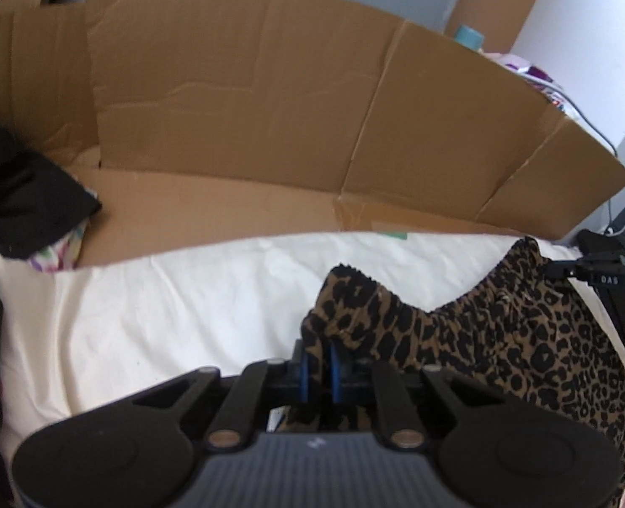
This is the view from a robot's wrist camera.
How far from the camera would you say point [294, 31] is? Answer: Approximately 20.1 cm
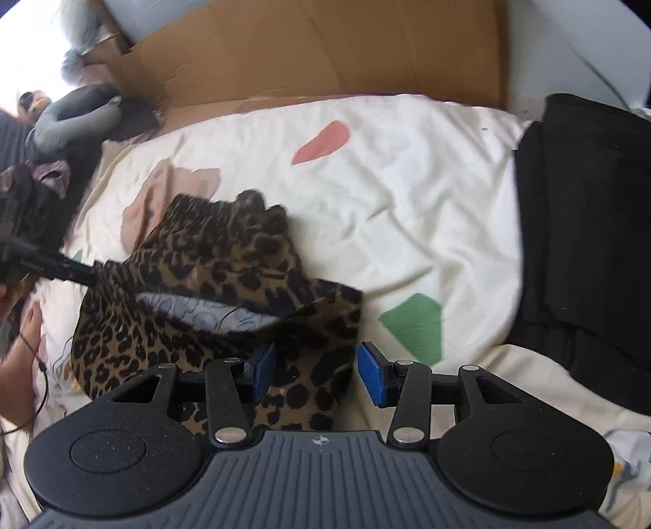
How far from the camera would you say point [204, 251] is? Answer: Approximately 25.0 cm
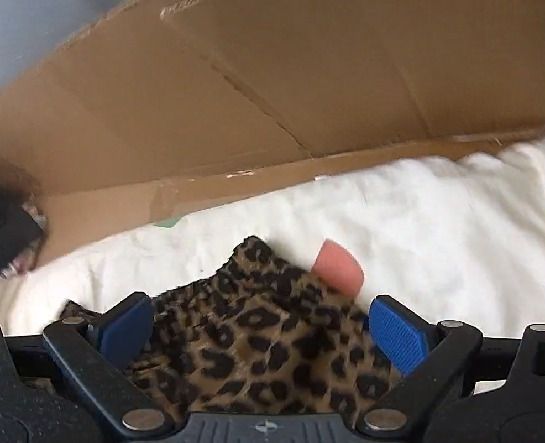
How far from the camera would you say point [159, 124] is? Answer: Approximately 40.5 cm
